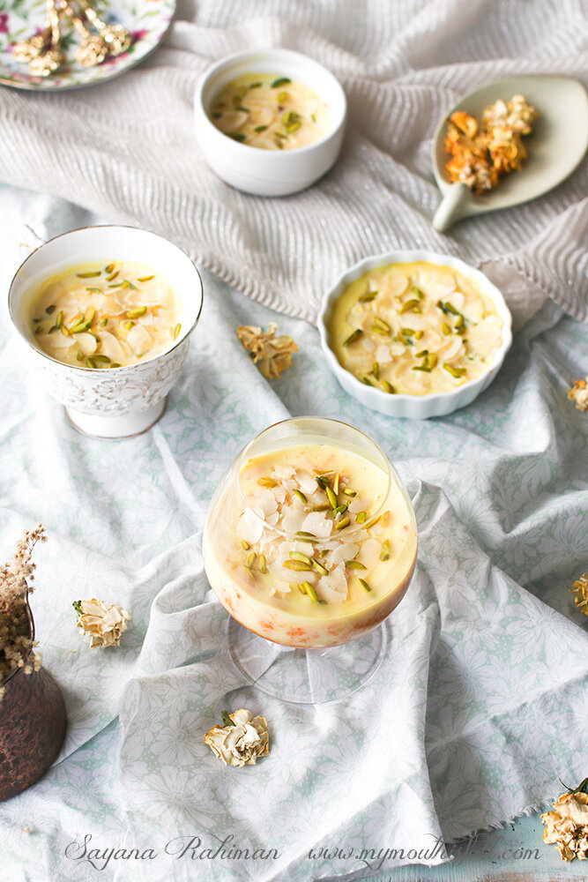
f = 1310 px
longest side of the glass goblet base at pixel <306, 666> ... 0.06m.
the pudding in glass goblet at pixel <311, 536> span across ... 0.08m.
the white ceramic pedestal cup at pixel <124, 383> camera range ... 0.60m.
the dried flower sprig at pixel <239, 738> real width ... 0.03m.
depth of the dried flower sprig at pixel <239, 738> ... 0.56m.
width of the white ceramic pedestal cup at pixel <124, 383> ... 0.08m.
